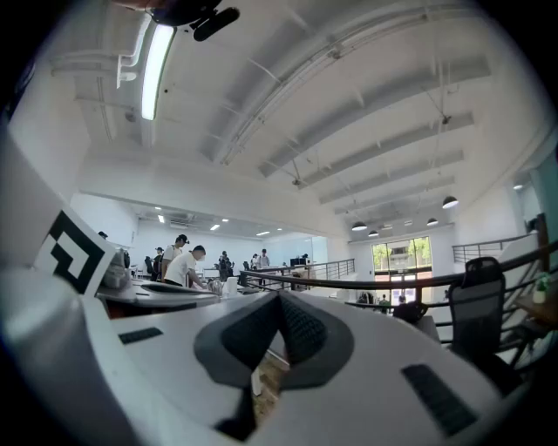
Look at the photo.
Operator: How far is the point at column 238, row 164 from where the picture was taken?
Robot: 2.957 m
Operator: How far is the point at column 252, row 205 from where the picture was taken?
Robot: 3.178 m
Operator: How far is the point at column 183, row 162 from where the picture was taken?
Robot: 2.210 m
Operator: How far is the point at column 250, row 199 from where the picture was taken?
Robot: 3.172 m
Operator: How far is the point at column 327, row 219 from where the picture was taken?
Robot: 5.596 m
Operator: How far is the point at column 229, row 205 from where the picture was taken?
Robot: 2.763 m
